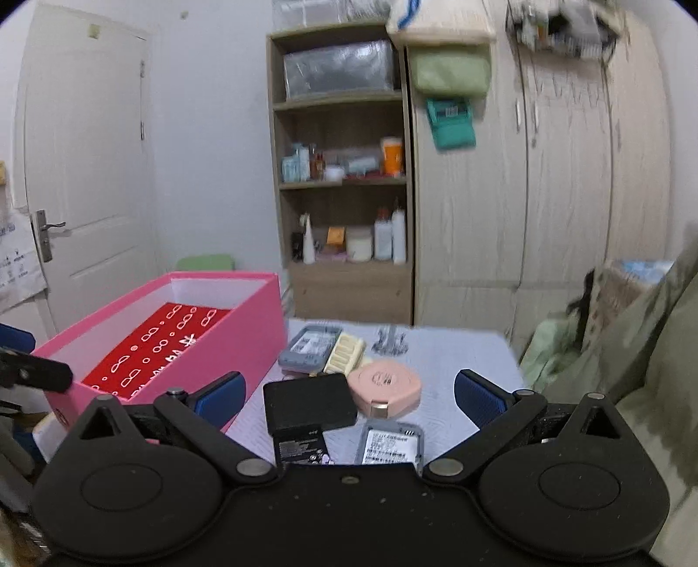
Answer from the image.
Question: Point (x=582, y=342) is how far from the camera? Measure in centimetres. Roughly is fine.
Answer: 75 cm

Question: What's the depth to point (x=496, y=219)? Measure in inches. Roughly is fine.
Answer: 40 in

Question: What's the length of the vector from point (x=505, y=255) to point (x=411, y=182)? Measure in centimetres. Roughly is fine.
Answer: 42 cm

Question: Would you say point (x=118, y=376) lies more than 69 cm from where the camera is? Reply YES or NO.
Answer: NO

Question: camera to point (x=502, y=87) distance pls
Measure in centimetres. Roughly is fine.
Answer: 82 cm

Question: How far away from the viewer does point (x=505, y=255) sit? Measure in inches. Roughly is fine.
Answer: 41 in

